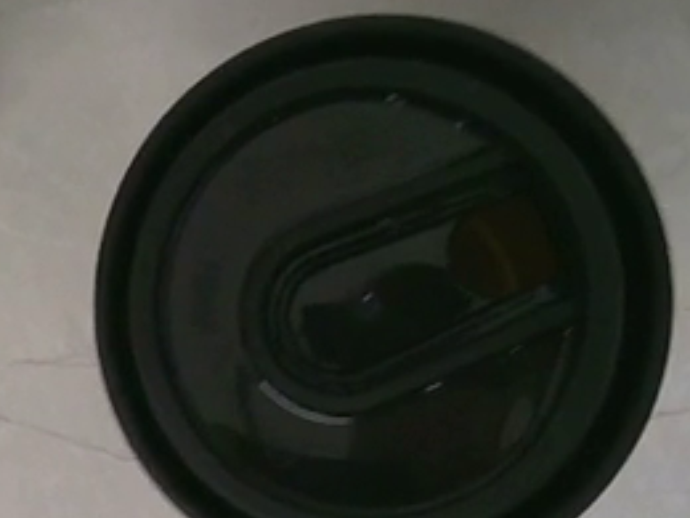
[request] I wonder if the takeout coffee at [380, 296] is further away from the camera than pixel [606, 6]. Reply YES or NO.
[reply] NO
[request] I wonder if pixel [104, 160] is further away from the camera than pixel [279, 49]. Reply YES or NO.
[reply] YES
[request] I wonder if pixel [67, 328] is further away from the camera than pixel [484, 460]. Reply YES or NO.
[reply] YES
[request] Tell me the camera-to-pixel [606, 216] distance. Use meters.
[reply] 0.155
